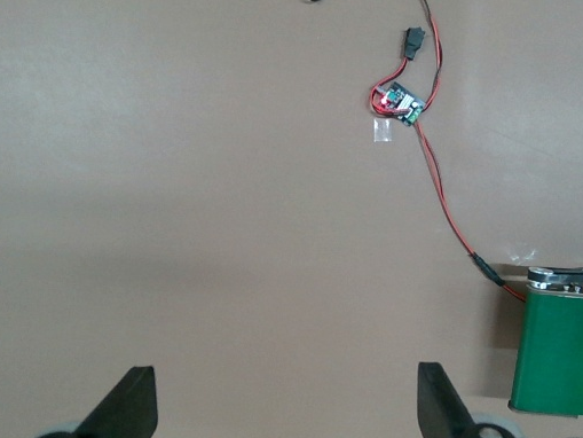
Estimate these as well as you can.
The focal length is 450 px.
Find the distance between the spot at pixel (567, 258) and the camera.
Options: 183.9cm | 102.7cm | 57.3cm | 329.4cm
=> 57.3cm
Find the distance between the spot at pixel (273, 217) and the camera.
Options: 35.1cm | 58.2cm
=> 58.2cm
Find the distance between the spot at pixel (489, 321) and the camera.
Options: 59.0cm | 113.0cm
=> 59.0cm
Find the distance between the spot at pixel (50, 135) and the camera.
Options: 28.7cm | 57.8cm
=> 57.8cm
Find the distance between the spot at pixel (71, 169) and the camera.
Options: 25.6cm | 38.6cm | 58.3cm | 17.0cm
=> 58.3cm
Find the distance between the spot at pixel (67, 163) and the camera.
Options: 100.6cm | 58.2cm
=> 58.2cm
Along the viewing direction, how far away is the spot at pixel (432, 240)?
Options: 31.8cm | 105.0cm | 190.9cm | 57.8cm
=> 57.8cm
